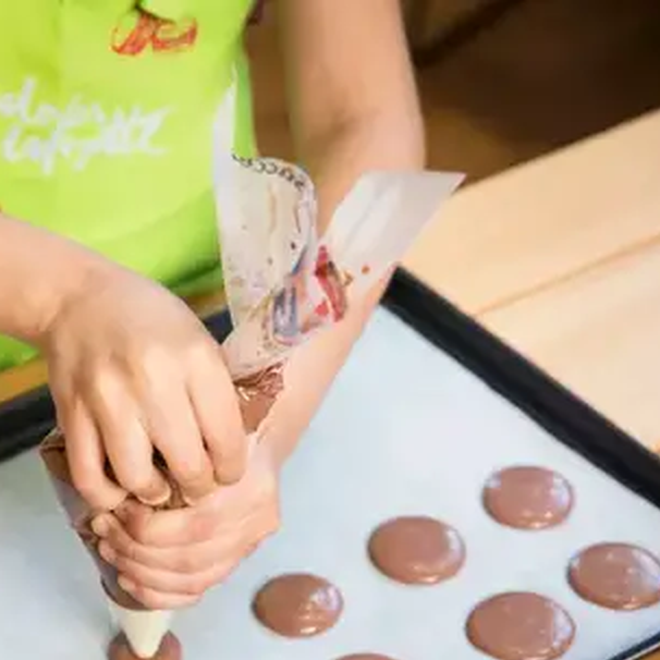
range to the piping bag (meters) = 1.106
